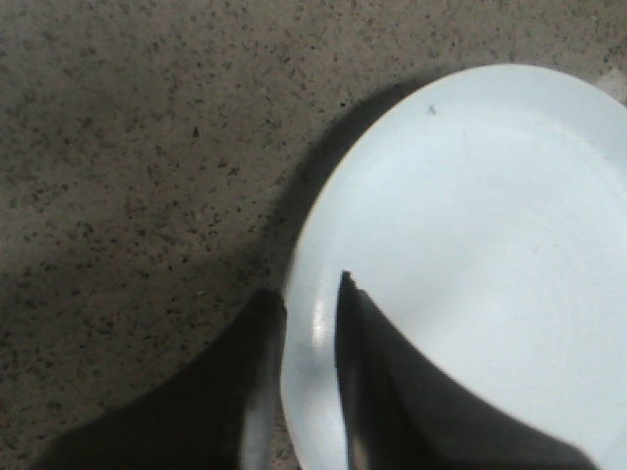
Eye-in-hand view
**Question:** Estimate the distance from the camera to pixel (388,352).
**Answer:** About 91 millimeters.

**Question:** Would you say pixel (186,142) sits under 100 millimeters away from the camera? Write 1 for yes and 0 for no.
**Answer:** 0

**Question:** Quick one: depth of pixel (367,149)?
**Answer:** About 165 millimeters.

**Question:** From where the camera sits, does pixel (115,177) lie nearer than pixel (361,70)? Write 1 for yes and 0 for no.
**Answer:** 1

